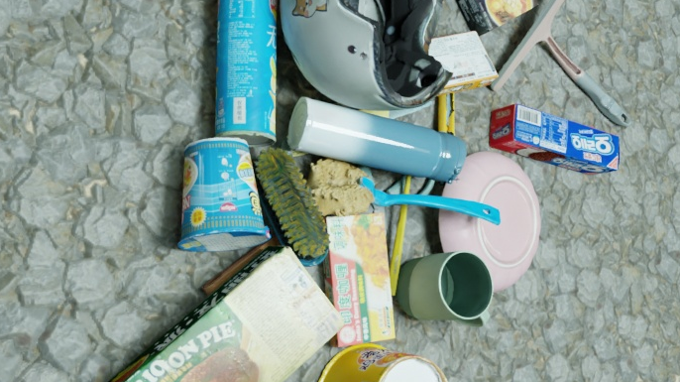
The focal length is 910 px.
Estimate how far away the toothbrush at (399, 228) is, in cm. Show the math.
Edge pixels: (407, 176), (391, 294)
Physical span across the view ≈ 15.1 cm
Span in pixels = sqrt((407 - 391)^2 + (294 - 176)^2) = 119 px
Distance = focal length * physical span / span in pixels = 910 * 15.1 / 119 = 115.5 cm
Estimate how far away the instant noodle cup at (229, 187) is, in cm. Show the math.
Edge pixels: (223, 137), (223, 250)
Physical span across the view ≈ 12.4 cm
Span in pixels = 250 - 137 = 113 px
Distance = focal length * physical span / span in pixels = 910 * 12.4 / 113 = 99.9 cm
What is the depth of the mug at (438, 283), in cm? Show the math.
Edge pixels: (396, 288), (493, 288)
Physical span across the view ≈ 12.0 cm
Span in pixels = 493 - 396 = 97 px
Distance = focal length * physical span / span in pixels = 910 * 12.0 / 97 = 112.6 cm
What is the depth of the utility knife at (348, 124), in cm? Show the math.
Edge pixels: (299, 99), (408, 125)
Physical span across the view ≈ 13.8 cm
Span in pixels = sqrt((408 - 299)^2 + (125 - 99)^2) = 112 px
Distance = focal length * physical span / span in pixels = 910 * 13.8 / 112 = 112.1 cm
